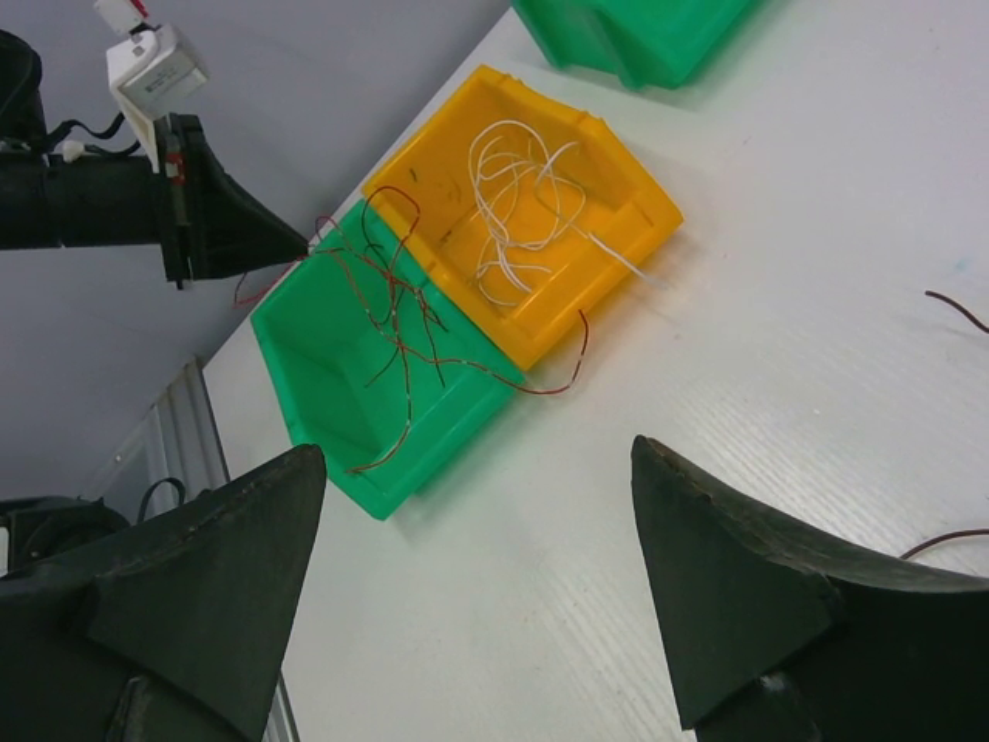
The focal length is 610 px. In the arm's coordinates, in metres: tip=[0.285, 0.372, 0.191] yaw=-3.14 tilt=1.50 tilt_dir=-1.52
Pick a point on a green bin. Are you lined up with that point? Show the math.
Green bin: at (337, 374)
Where the gripper would land if lowered vertically: (697, 599)
Gap right in the picture ≈ -0.226 m
Gap up in the picture ≈ 0.190 m
Picture right, in the arm's axes = (cos(yaw), sin(yaw)) = (cos(-3.14), sin(-3.14)) = (-1.000, -0.002)
Picture up, in the arm's axes = (-sin(yaw), cos(yaw)) = (0.002, -1.000)
Move = gap right × picture right + gap up × picture up = -0.226 × (-1.000, -0.002) + 0.190 × (0.002, -1.000) = (0.226, -0.190) m
New position = tip + move = (0.285, 0.372) + (0.226, -0.190) = (0.511, 0.182) m
Distance to move = √(0.226² + (-0.190)²) = 0.295 m
Lined up (within 0.02 m)? 0.295 ≥ 0.02, so no
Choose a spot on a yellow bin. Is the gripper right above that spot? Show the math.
Yellow bin: at (626, 215)
Where the gripper would land if lowered vertically: (697, 599)
Gap right in the picture ≈ 0.016 m (as if seen from straight overhead; perspective puts the point's pixel left of the landing spot)
Gap up in the picture ≈ 0.182 m
Picture right, in the arm's axes = (cos(yaw), sin(yaw)) = (cos(-3.14), sin(-3.14)) = (-1.000, -0.002)
Picture up, in the arm's axes = (-sin(yaw), cos(yaw)) = (0.002, -1.000)
Move = gap right × picture right + gap up × picture up = 0.016 × (-1.000, -0.002) + 0.182 × (0.002, -1.000) = (-0.016, -0.182) m
New position = tip + move = (0.285, 0.372) + (-0.016, -0.182) = (0.269, 0.190) m
Distance to move = √((-0.016)² + (-0.182)²) = 0.183 m
Lined up (within 0.02 m)? 0.183 ≥ 0.02, so no
